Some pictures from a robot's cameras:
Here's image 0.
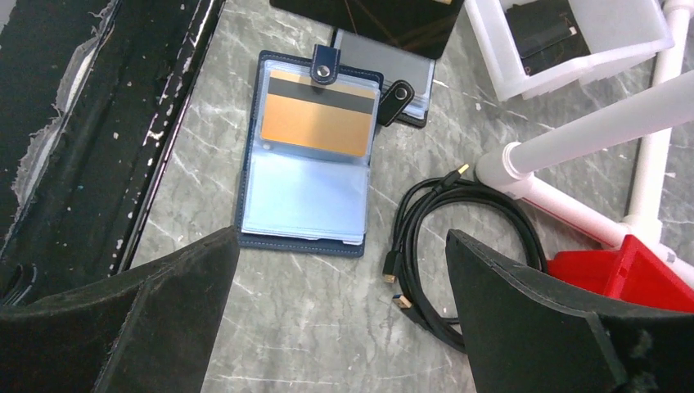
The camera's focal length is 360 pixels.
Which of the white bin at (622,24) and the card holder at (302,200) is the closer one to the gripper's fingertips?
card holder
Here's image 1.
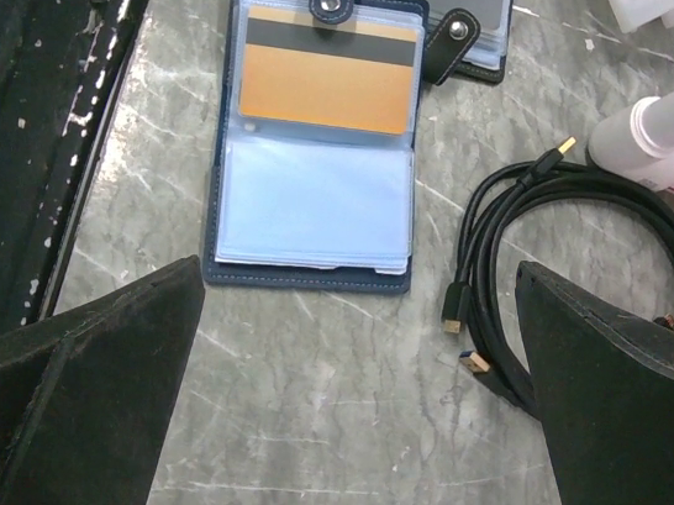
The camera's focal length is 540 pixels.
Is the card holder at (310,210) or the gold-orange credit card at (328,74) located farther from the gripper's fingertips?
gold-orange credit card
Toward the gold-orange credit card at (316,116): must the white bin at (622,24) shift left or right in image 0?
left
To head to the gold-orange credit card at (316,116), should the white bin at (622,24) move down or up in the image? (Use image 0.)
down
